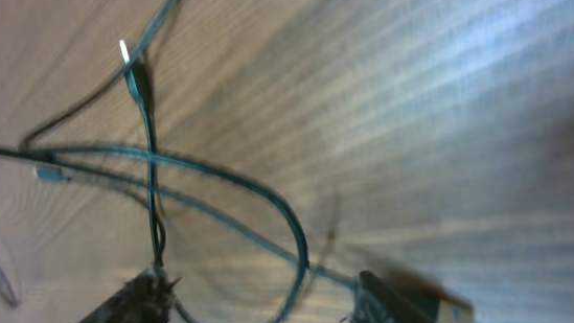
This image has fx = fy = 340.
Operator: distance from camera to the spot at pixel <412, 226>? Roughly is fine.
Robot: 15 cm, roughly.
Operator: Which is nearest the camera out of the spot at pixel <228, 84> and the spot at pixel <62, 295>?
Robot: The nearer one is the spot at pixel <228, 84>.
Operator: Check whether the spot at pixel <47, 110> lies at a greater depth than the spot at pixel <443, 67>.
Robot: yes
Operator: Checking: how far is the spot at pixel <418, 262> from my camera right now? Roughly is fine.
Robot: The camera is 16 cm from the spot at pixel <418, 262>.
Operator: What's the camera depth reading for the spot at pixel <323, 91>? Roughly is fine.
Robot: Looks like 17 cm.
